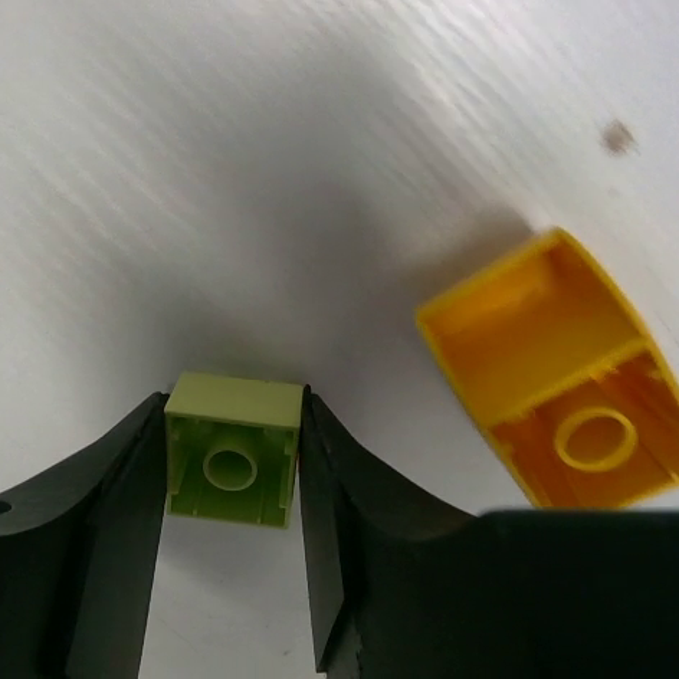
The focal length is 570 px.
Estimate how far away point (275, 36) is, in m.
0.12
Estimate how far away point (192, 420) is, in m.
0.14
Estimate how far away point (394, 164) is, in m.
0.12
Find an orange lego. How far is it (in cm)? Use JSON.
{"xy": [568, 370], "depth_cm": 9.8}
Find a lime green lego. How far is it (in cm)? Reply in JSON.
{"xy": [230, 448], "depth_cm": 13.4}
